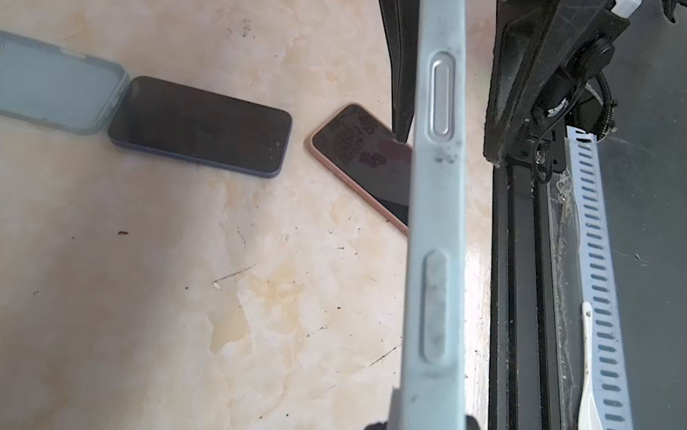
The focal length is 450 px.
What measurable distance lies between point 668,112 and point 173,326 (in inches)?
24.73

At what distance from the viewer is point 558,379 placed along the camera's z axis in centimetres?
37.1

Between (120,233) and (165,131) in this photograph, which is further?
(165,131)

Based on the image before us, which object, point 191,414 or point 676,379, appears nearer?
point 191,414

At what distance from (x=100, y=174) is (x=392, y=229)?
252mm

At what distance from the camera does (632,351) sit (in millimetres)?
391

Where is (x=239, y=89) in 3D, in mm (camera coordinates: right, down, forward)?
(-101, -120, 470)

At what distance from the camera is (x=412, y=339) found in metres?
0.075

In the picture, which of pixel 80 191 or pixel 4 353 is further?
pixel 80 191

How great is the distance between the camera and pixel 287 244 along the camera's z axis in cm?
40.2

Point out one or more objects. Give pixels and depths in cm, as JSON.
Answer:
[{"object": "dark phone", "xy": [197, 126], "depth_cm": 43.5}]

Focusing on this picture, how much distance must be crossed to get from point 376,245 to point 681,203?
37.8 cm

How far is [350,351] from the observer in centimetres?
36.8

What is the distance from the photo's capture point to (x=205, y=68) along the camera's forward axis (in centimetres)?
47.5

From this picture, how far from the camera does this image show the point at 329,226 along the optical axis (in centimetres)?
41.5

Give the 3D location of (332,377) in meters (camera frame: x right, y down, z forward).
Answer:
(-0.005, 0.117, 0.359)

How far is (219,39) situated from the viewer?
0.495m

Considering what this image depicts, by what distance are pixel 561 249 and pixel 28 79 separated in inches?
20.45
